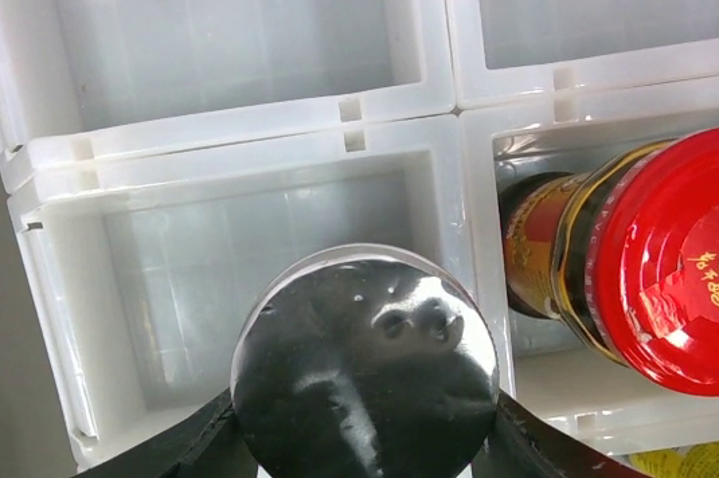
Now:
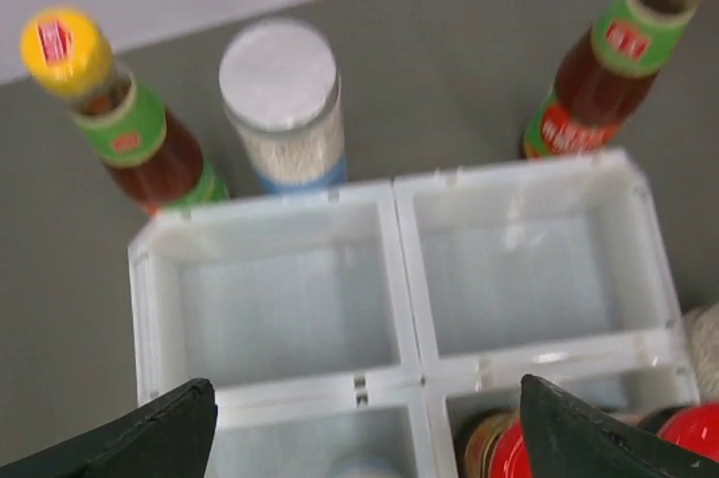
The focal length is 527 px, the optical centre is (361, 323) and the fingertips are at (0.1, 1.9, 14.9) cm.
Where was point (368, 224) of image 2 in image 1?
out of view
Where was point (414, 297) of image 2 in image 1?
out of view
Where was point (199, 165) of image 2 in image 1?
out of view
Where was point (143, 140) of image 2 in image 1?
out of view
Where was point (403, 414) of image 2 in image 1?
[422, 168]
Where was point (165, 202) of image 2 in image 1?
out of view
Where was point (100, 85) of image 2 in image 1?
out of view
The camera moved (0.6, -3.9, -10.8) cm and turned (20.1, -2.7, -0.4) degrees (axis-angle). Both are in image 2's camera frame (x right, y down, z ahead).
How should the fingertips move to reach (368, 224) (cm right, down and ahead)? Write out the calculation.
Match in image 1: out of view, so can't triangulate
Estimated depth ≈ 35.0 cm
Right of the camera = (x - centre x) * depth / focal length = (368 - 361) * 35.0 / 527 = 0.5 cm
Down from the camera = (y - centre y) * depth / focal length = (224 - 323) * 35.0 / 527 = -6.6 cm
Offset = (right, down, depth) - fingertips = (0.5, -6.6, 35.0) - (0.1, 1.9, 14.9) = (0.4, -8.5, 20.1) cm
Between the fingers? no
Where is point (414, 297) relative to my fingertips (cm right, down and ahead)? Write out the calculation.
Match in image 1: out of view, so can't triangulate
Estimated depth ≈ 30.2 cm
Right of the camera = (x - centre x) * depth / focal length = (414 - 361) * 30.2 / 527 = 3.0 cm
Down from the camera = (y - centre y) * depth / focal length = (297 - 323) * 30.2 / 527 = -1.5 cm
Offset = (right, down, depth) - fingertips = (3.0, -1.5, 30.2) - (0.1, 1.9, 14.9) = (2.9, -3.4, 15.3) cm
Between the fingers? no
